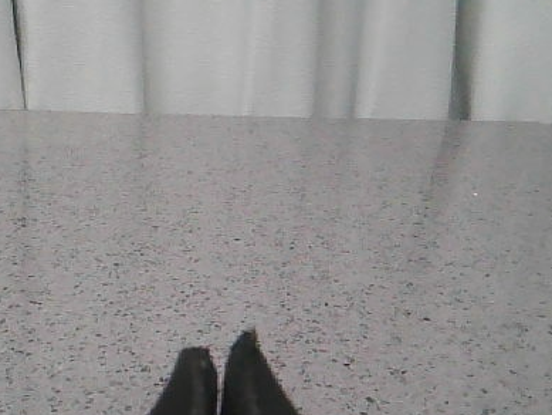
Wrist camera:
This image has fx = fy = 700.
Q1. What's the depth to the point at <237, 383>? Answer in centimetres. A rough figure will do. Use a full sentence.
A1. The point at <237, 383> lies at roughly 10 centimeters from the camera.

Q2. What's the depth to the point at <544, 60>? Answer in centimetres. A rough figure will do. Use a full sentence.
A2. The point at <544, 60> lies at roughly 67 centimeters from the camera.

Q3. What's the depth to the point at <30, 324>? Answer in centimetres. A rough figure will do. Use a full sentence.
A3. The point at <30, 324> lies at roughly 30 centimeters from the camera.

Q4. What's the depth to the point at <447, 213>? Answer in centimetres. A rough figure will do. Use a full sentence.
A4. The point at <447, 213> lies at roughly 46 centimeters from the camera.

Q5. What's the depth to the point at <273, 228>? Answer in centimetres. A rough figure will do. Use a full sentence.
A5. The point at <273, 228> lies at roughly 41 centimeters from the camera.

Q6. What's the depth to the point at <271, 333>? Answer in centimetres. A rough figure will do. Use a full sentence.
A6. The point at <271, 333> lies at roughly 31 centimeters from the camera.

